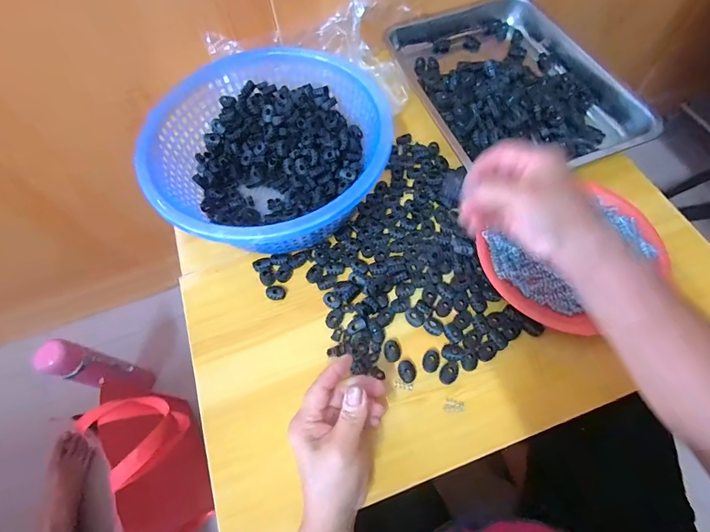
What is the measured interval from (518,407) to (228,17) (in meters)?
0.602

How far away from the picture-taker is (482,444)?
0.351 meters

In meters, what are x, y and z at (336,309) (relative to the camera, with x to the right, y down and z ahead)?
(-0.020, 0.049, 0.415)

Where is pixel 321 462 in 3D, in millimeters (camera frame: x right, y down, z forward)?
(-25, 151, 284)

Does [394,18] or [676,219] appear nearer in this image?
[676,219]

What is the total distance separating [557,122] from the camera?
0.469m

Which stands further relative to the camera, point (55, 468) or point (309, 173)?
point (55, 468)

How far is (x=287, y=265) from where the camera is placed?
0.442 meters

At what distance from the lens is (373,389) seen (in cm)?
34.0

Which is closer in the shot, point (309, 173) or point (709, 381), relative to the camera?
point (709, 381)

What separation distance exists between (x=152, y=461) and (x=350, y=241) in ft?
1.523

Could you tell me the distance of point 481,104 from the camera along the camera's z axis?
48.7 cm

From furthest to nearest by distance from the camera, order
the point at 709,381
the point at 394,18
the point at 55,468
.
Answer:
the point at 55,468, the point at 394,18, the point at 709,381

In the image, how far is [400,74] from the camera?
0.545m

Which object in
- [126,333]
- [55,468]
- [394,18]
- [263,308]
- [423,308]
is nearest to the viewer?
[423,308]

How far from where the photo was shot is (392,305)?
0.415m

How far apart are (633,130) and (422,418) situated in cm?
47.6

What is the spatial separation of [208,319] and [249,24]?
412 mm

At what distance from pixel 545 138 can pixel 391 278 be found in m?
0.266

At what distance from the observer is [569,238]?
28.5cm

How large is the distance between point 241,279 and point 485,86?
422 mm

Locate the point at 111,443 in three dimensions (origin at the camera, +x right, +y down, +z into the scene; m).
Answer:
(-0.374, 0.272, 0.568)

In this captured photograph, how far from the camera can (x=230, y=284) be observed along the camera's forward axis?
18.74 inches
